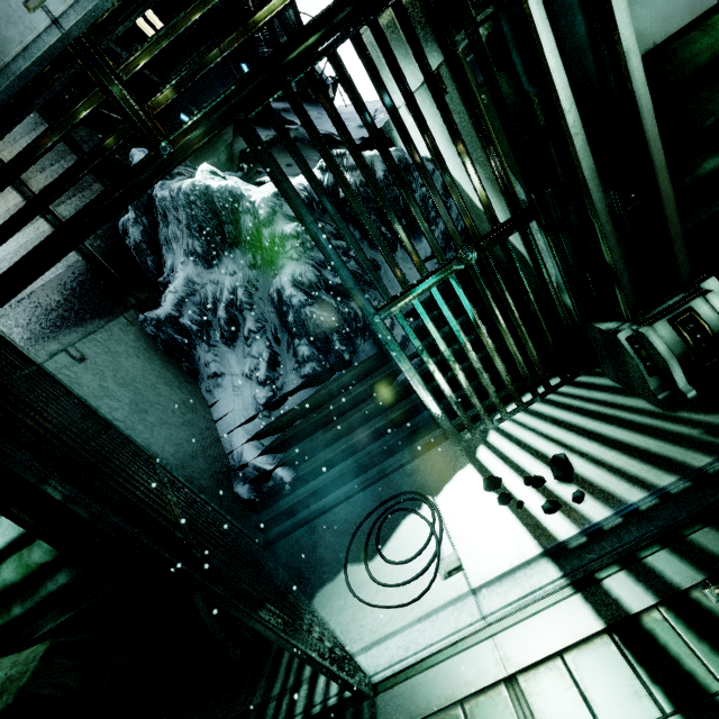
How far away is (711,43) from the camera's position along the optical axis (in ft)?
7.15

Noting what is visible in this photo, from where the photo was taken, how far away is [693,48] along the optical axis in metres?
2.19

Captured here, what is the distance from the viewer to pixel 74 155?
4.95m

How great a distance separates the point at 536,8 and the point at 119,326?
4.13 m

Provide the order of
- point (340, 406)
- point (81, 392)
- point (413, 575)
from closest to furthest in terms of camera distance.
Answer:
point (413, 575), point (81, 392), point (340, 406)

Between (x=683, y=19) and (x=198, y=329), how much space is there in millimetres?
4553

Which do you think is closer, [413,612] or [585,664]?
[585,664]

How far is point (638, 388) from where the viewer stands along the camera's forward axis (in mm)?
2596

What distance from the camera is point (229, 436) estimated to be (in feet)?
13.5

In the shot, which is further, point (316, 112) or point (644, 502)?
point (316, 112)

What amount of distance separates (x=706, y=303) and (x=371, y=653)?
3127 millimetres

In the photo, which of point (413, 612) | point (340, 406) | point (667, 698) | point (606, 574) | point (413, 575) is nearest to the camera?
point (667, 698)

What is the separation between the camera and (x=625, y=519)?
2115 millimetres

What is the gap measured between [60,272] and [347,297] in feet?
9.06

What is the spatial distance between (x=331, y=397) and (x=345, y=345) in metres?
0.59

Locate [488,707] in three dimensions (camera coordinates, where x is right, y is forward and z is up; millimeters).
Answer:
(654, 1829, -1769)

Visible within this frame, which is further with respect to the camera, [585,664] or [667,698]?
[585,664]

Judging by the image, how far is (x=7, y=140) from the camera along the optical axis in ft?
12.7

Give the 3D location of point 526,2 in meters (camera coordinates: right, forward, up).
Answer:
(0.80, 1.72, 1.70)

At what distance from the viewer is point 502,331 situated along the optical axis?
9.20ft

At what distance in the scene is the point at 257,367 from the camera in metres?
4.05

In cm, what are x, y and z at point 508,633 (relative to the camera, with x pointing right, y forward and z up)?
(83, 202, -153)

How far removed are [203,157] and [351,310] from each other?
5.73 metres
